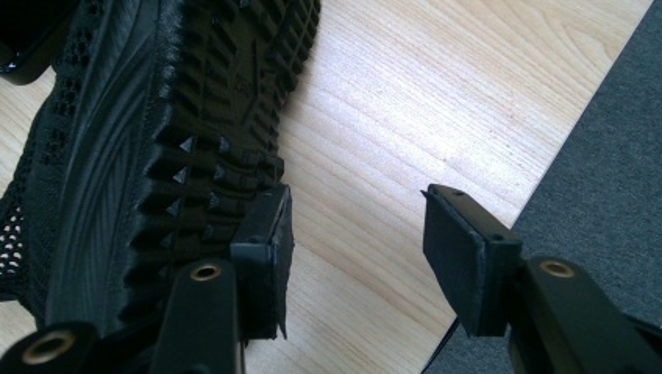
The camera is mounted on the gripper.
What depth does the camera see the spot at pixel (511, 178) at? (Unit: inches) 6.7 in.
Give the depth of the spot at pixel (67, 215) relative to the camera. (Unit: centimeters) 9.6 cm.
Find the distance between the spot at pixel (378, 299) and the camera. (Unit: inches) 6.4 in.
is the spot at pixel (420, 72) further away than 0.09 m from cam Yes.
